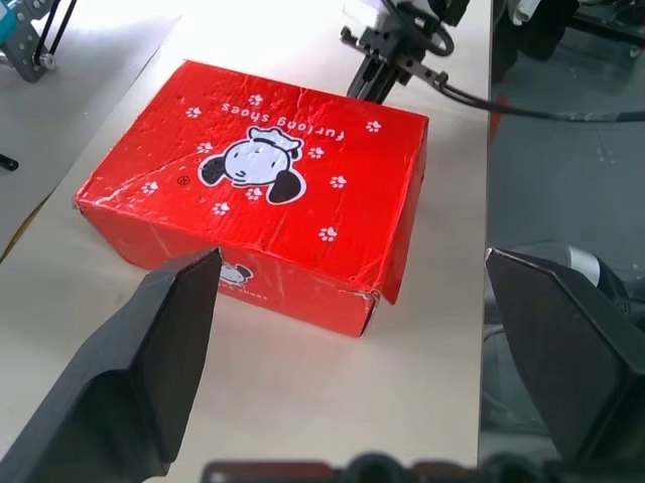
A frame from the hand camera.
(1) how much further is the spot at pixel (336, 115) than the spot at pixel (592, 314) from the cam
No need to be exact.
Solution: Approximately 223 mm.
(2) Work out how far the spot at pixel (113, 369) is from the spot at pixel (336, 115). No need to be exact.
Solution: Approximately 258 mm.
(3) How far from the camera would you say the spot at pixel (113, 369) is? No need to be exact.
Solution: Approximately 62 mm.
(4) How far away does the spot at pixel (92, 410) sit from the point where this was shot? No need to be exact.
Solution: Approximately 61 mm.
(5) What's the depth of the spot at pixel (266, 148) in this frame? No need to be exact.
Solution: Approximately 274 mm.
